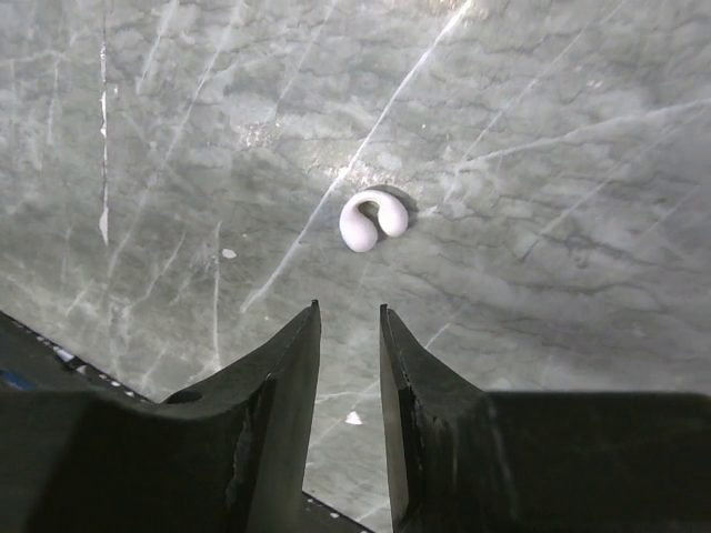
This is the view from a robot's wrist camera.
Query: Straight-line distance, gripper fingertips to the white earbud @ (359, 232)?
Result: 46 mm, roughly.
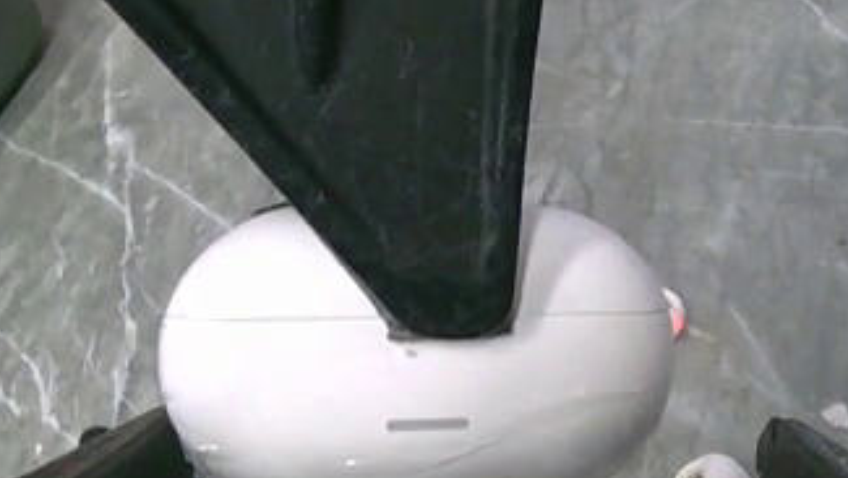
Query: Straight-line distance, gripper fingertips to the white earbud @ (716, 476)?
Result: 181 mm, roughly.
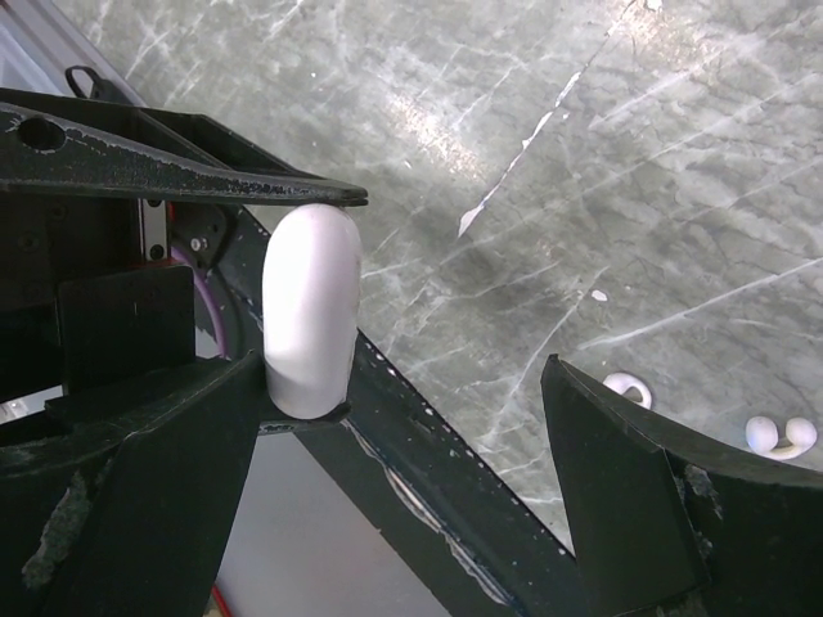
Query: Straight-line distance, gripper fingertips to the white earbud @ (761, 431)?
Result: 196 mm, roughly.
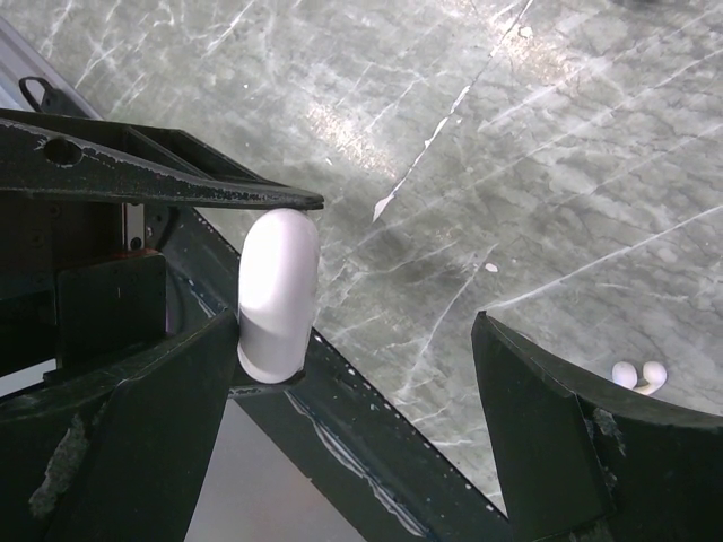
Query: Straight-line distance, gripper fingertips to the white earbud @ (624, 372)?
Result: 196 mm, roughly.
